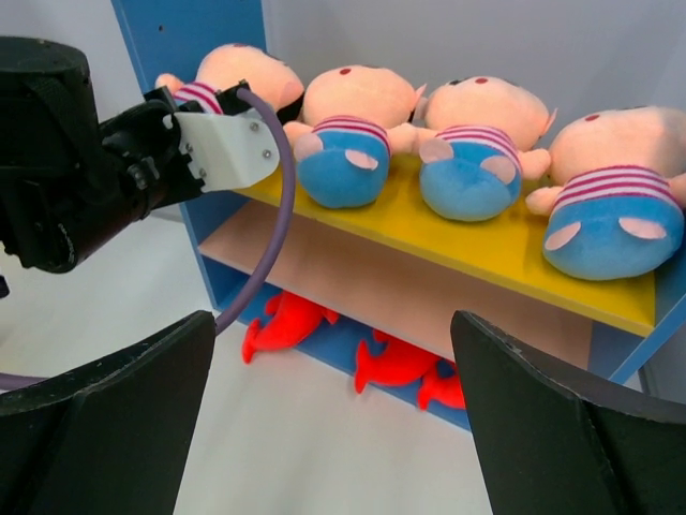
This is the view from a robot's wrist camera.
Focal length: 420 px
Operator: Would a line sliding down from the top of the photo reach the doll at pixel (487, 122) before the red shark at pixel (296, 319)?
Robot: Yes
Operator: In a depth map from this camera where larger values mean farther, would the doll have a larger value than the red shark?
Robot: No
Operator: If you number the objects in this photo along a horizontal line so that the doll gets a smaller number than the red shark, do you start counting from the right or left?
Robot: Right
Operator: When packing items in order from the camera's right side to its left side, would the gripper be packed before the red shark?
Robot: Yes
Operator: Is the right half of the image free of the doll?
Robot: No
